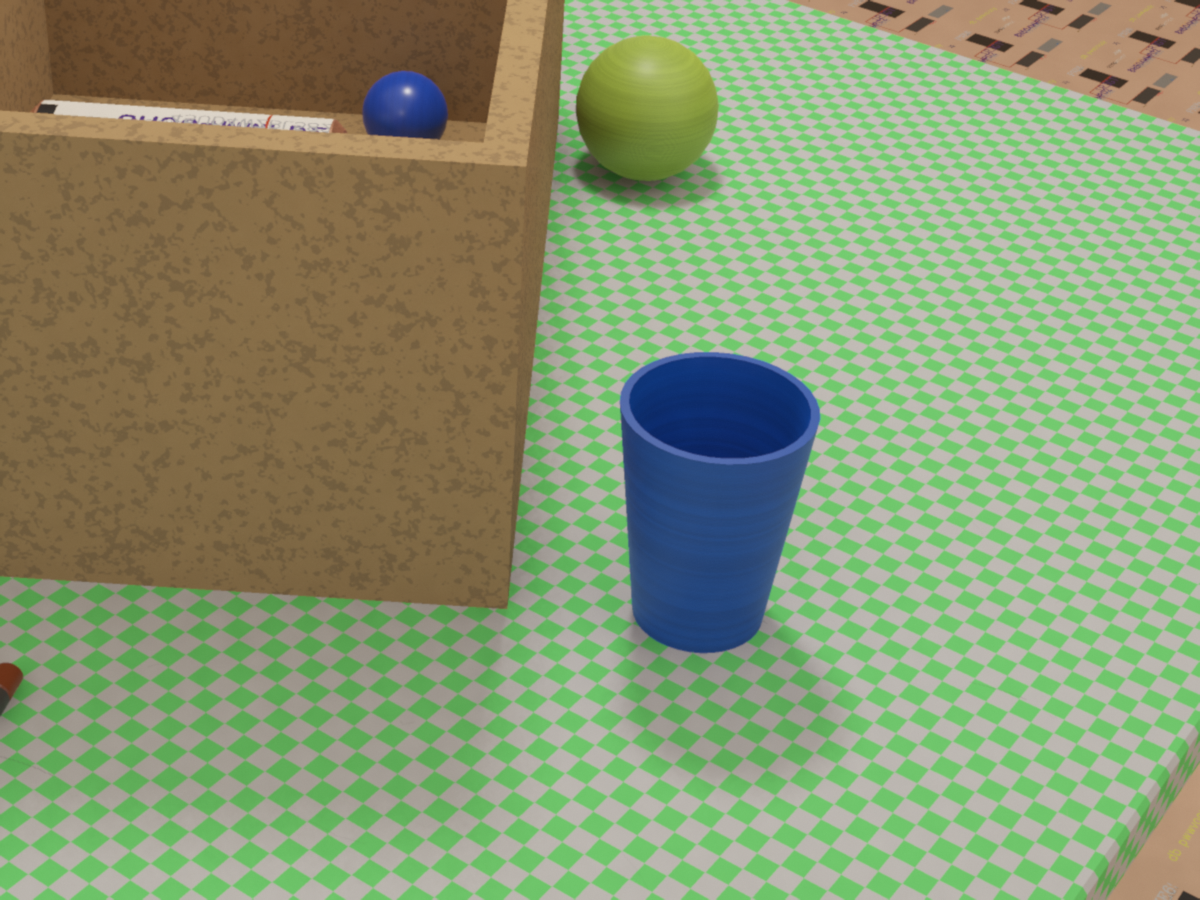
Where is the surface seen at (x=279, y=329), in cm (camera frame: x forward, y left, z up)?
(64.8, 10.1, 3.8)

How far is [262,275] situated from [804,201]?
391 millimetres

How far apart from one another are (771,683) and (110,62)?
1.646ft

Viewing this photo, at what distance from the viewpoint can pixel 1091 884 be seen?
622 millimetres

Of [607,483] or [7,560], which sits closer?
[7,560]

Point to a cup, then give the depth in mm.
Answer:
[709,504], 652 mm

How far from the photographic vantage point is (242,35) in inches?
38.81

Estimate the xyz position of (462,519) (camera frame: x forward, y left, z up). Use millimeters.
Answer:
(689, 46, -23)

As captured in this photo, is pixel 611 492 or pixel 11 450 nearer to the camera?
pixel 11 450

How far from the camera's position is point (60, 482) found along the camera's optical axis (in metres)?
0.685

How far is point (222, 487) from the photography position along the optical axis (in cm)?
68.4

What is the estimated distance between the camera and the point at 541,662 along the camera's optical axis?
0.689 m

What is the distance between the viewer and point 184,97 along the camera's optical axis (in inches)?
39.58

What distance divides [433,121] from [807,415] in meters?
0.347

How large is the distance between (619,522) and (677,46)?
0.941 feet

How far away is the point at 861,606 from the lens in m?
0.723

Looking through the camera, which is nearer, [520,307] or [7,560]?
[520,307]

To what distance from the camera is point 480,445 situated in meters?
0.671
